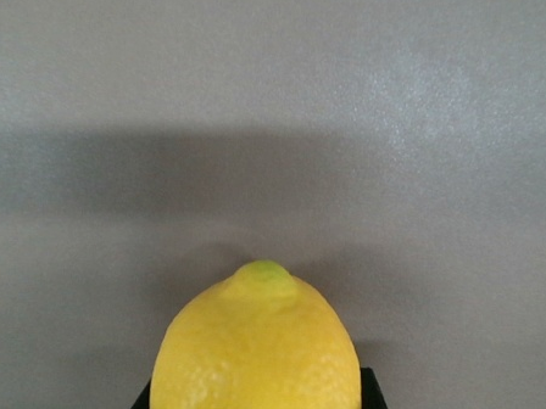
Q: Along the viewing direction, how far away is the surface at <404, 56>?
A: About 161mm
Q: What is the distance between the surface at <535, 293> and the surface at <525, 186>, measured point to point?
A: About 41mm
Q: What distance separates the surface at <417, 108> from the camera?
A: About 163mm
Q: please estimate depth for the surface at <507, 276>
A: About 170mm
Q: The surface at <323, 54> — depth?
A: About 163mm
